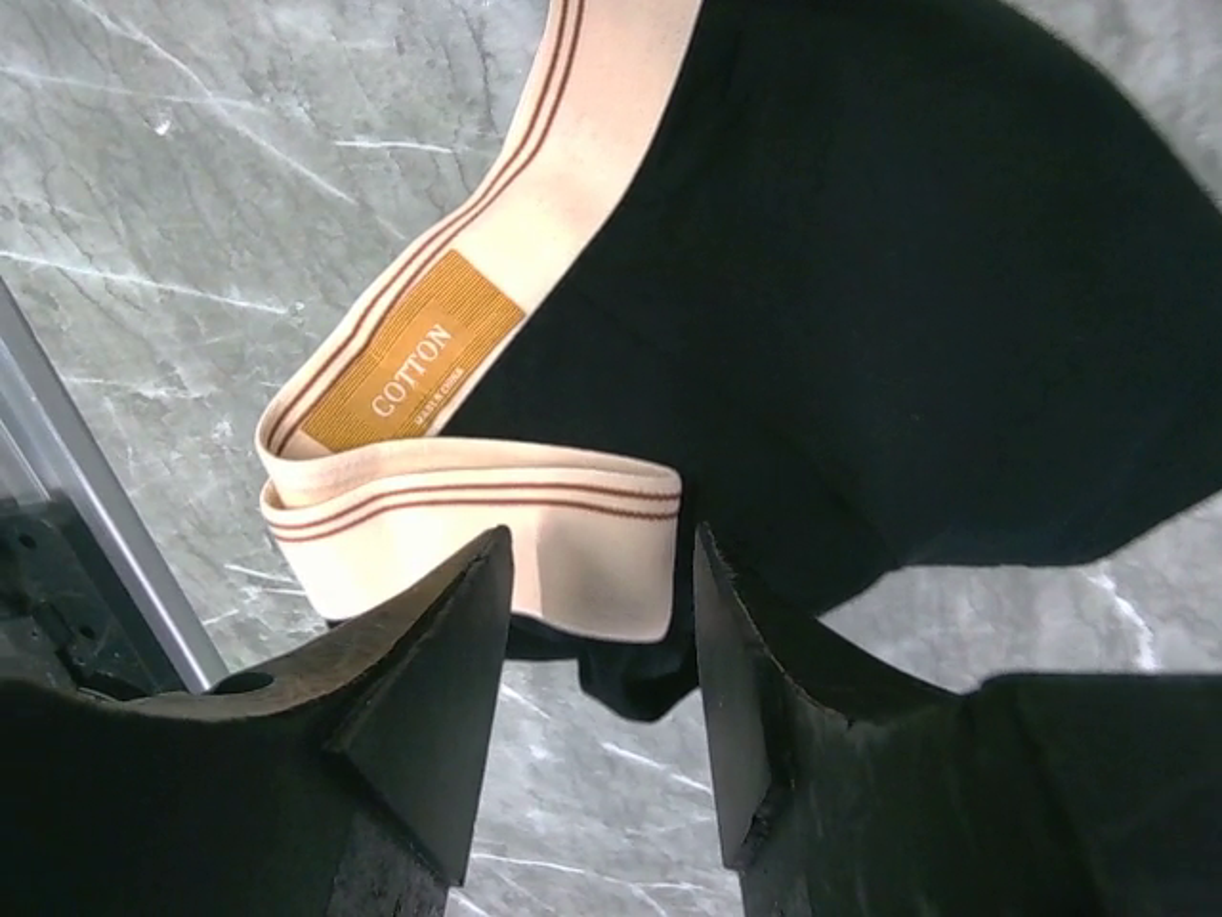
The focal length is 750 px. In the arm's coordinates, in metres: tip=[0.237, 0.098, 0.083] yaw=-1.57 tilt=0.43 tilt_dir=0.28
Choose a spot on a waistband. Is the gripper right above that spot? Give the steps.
Waistband: pixel (478, 490)
Going straight down, the gripper lands at: (604, 528)
Gap right in the image ≈ -0.030 m
Gap up in the image ≈ 0.002 m
Image right, in the arm's axes = (cos(yaw), sin(yaw)) = (cos(-1.57), sin(-1.57)) = (0.001, -1.000)
Image up, in the arm's axes = (-sin(yaw), cos(yaw)) = (1.000, 0.001)
Move = gap right × image right + gap up × image up = -0.030 × (0.001, -1.000) + 0.002 × (1.000, 0.001) = (0.002, 0.030) m
Target = tip + move = (0.237, 0.098) + (0.002, 0.030) = (0.239, 0.128) m
Distance to move = √(0.002² + 0.030²) = 0.030 m
Lined up (within 0.02 m)? 0.030 ≥ 0.02, so no
